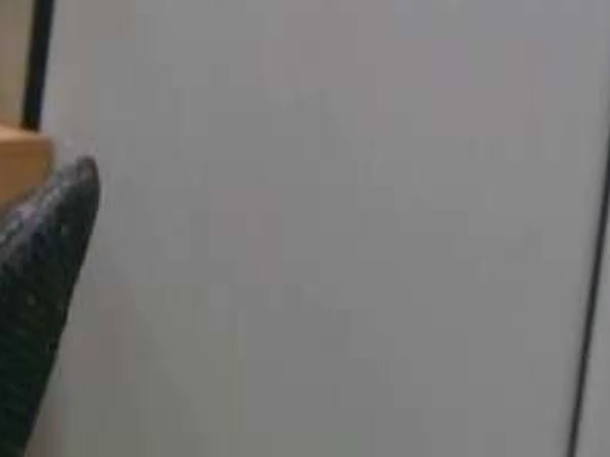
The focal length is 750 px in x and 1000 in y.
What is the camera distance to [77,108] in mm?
769

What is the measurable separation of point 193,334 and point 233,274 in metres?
0.064

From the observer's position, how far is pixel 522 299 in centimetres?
71.3

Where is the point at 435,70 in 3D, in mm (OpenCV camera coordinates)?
(123, -113, 698)

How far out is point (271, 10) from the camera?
719mm

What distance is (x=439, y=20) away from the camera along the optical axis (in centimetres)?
69.1

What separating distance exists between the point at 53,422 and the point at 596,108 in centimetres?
59.9

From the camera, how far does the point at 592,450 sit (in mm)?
721

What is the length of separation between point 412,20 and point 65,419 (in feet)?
1.562

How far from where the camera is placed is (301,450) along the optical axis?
2.550 ft

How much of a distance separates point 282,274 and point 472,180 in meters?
0.199

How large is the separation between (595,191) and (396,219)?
0.618ft

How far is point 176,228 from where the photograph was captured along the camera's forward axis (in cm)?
76.8

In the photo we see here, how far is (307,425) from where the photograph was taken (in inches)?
30.40

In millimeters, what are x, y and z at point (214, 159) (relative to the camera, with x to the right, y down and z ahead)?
(-89, -53, 750)

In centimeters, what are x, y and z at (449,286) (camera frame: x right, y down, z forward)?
(14.0, 4.2, 72.5)

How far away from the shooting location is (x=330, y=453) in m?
0.772

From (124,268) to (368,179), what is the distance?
0.261 meters
